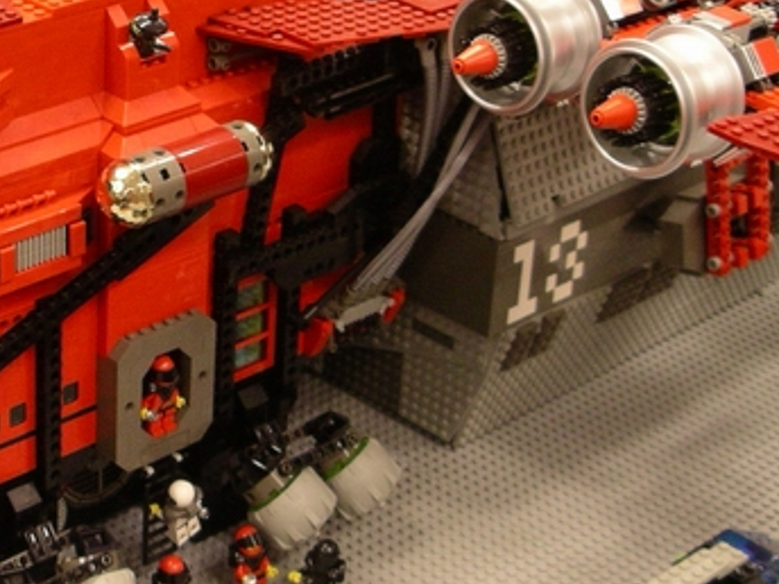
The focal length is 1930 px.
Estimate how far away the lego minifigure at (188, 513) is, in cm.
96.7
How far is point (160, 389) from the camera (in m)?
0.958
